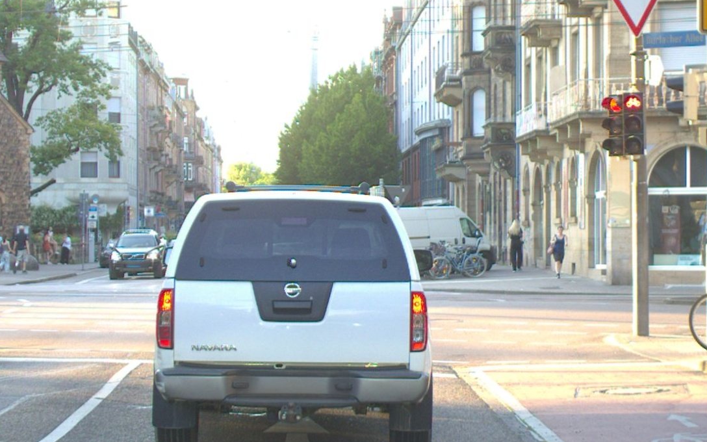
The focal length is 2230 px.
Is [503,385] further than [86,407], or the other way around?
[503,385]

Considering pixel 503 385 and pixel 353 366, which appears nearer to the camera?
pixel 353 366

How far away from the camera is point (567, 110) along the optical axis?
7048cm

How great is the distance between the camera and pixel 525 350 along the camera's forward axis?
26505 millimetres

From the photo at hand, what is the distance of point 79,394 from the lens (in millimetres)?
19723

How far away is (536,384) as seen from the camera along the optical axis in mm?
21432

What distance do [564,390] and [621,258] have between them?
44.2 meters

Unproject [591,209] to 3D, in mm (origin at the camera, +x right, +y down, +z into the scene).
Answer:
(7391, -358, 69179)

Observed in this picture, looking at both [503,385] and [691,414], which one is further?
[503,385]

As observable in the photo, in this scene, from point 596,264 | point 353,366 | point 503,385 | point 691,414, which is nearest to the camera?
point 353,366

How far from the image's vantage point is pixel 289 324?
14031 mm

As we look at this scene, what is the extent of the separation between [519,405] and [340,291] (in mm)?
5603

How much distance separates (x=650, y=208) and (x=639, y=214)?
0.40 meters

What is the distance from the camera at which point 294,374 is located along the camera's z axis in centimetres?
1415

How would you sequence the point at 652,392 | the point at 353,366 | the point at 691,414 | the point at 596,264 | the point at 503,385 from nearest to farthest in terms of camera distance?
the point at 353,366, the point at 691,414, the point at 652,392, the point at 503,385, the point at 596,264

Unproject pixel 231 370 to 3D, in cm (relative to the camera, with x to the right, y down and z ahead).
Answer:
(-78, 94, 1417)

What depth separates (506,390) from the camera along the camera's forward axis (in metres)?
20.9

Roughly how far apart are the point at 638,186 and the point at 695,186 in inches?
60.6

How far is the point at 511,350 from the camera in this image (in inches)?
1042

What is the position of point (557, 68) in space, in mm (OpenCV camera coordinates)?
(7187, -5340, 78612)

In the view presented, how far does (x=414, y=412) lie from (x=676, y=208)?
172 ft

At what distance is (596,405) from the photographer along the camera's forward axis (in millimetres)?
18760

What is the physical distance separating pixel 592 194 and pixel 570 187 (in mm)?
4663
